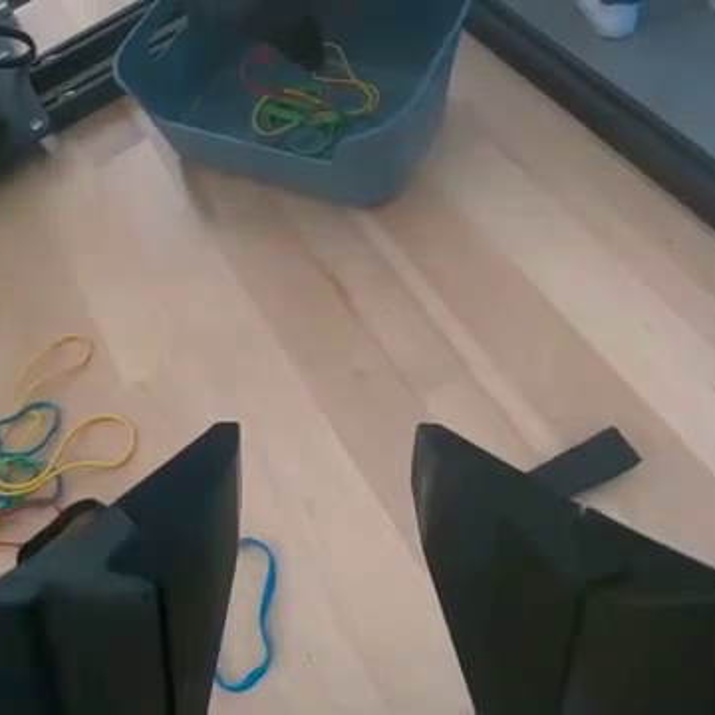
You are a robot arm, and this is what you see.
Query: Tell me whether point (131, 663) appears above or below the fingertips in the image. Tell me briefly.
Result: In the image, point (131, 663) is below the fingertips.
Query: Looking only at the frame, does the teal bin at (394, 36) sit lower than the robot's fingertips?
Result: No.
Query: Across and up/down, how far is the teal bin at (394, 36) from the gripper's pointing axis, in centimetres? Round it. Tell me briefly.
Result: Shift 8 centimetres right and 10 centimetres up.
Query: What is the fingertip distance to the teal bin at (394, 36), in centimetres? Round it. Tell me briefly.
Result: It measures 41 centimetres.
